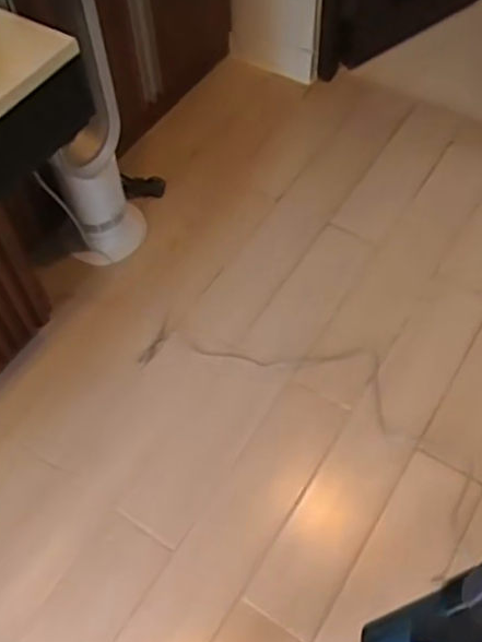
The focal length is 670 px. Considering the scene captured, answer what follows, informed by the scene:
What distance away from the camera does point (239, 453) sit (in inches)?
56.52

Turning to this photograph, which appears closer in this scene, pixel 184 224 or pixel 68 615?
pixel 68 615

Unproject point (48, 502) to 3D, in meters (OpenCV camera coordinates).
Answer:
(-0.386, 0.364, 1.344)

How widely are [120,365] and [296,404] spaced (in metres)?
0.40

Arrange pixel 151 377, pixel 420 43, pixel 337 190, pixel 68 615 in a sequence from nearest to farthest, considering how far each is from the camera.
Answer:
1. pixel 68 615
2. pixel 151 377
3. pixel 337 190
4. pixel 420 43

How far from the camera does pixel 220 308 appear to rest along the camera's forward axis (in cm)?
171.0

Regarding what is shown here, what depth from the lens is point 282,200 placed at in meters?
1.88

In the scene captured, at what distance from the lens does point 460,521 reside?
4.392 feet

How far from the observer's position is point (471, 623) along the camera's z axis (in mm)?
676

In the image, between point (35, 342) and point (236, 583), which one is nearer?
point (236, 583)

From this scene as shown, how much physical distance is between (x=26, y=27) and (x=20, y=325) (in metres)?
0.73

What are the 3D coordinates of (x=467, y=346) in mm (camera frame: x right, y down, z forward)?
(516, 58, 1545)

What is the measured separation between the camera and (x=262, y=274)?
1.77 m

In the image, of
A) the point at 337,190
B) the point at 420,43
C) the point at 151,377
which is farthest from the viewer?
the point at 420,43

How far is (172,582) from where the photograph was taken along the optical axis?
1347mm

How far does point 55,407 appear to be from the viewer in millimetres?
1426

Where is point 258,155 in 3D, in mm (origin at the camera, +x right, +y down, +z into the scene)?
(48, -464, 1861)

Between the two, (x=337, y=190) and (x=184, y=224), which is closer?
(x=184, y=224)

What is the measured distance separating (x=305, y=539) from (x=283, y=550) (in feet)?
0.17

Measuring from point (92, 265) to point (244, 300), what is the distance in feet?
1.31

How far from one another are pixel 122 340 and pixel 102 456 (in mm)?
273

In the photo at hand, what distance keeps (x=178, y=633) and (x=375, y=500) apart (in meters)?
0.48

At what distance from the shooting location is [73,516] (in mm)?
1343
